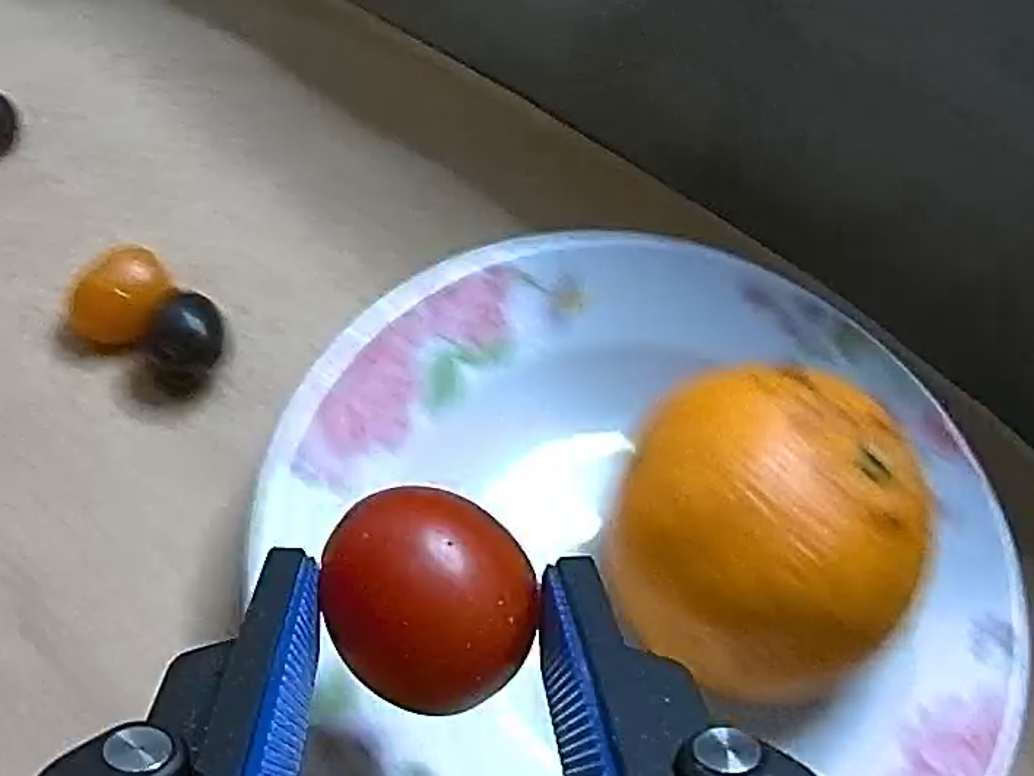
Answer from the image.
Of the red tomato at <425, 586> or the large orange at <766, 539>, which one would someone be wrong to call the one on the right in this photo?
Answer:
The red tomato
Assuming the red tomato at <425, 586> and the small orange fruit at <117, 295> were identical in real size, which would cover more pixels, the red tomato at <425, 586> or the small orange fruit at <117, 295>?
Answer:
The red tomato
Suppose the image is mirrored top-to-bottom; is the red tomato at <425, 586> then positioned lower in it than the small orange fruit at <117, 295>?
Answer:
No
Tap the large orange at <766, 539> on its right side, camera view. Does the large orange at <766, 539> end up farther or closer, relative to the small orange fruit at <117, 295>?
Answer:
Closer
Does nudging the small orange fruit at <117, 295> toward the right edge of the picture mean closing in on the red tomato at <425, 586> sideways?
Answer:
Yes
